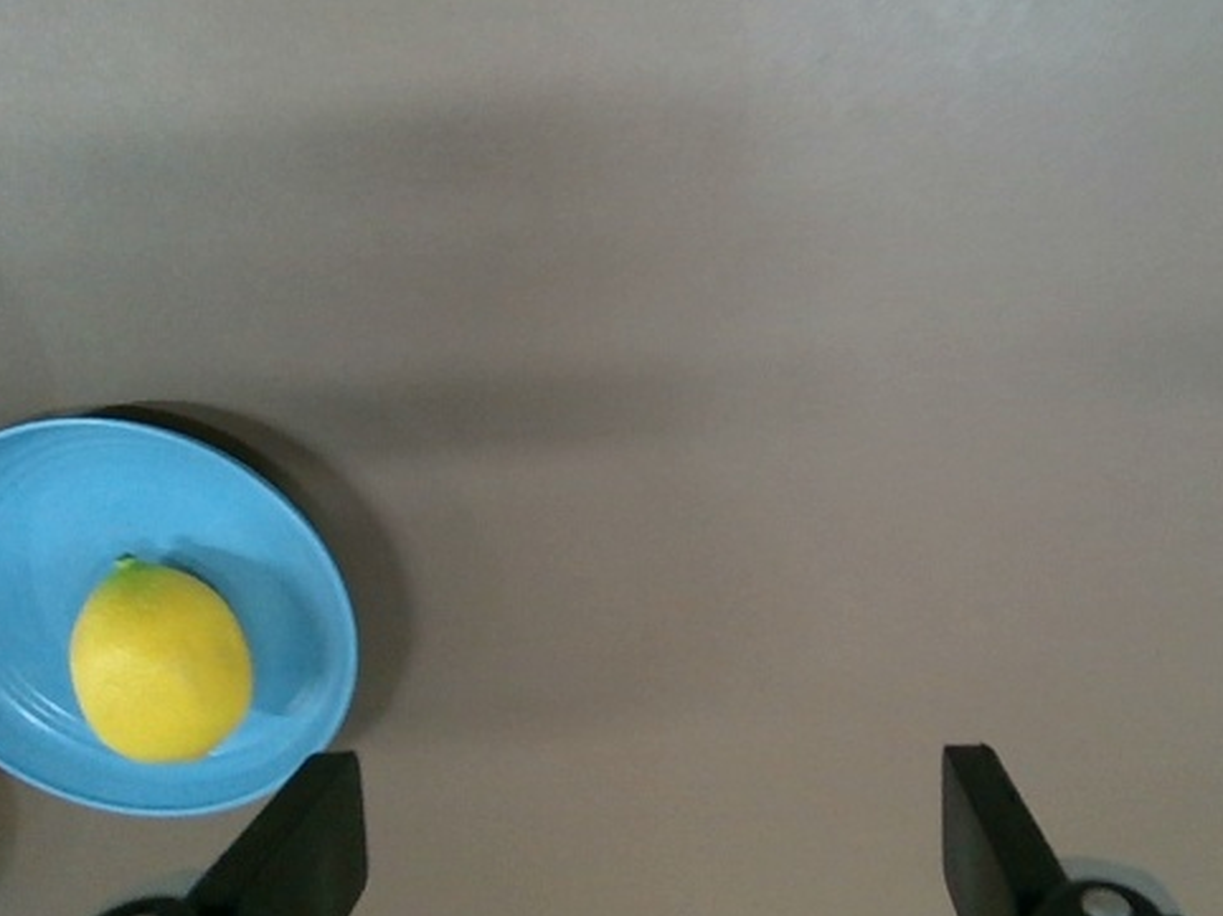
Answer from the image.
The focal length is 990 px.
(1) Across, is the lemon @ (161, 658) bigger than 20 centimetres? Yes or no?
Solution: no
